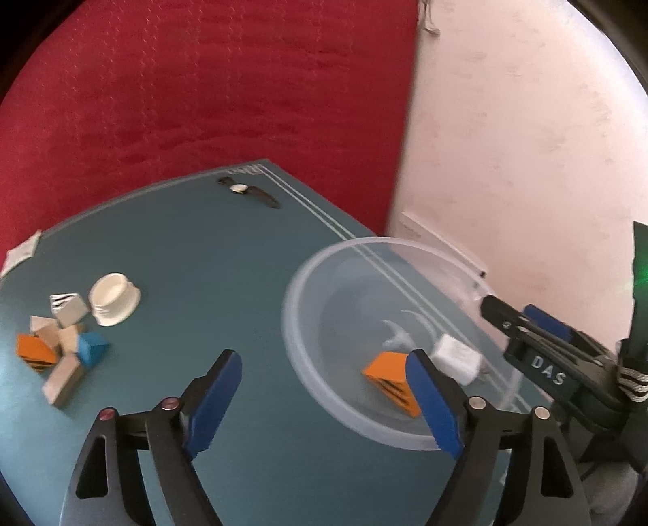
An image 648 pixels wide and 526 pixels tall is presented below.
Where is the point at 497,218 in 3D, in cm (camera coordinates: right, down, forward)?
(50.2, -19.3, 58.9)

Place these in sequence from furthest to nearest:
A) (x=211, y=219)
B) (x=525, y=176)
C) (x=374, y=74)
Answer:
1. (x=374, y=74)
2. (x=525, y=176)
3. (x=211, y=219)

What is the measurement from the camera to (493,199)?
581 millimetres

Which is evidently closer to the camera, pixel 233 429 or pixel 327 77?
pixel 233 429

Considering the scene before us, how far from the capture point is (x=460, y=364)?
0.178 m

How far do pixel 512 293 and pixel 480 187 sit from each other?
1.098ft

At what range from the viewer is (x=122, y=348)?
172 mm

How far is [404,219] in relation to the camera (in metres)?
0.911

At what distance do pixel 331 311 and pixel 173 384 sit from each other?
0.513 feet

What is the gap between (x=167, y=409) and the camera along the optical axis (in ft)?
0.202

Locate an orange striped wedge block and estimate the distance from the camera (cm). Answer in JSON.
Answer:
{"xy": [391, 382], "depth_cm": 17.0}

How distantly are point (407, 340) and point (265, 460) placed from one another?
155 millimetres

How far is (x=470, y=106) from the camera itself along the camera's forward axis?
0.510 m

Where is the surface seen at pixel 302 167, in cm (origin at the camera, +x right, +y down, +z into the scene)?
(-6.5, -32.6, 64.0)

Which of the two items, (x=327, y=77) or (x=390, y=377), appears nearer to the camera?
(x=390, y=377)

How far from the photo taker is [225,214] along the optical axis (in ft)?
1.166

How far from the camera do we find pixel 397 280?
281mm

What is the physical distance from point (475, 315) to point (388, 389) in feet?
0.482
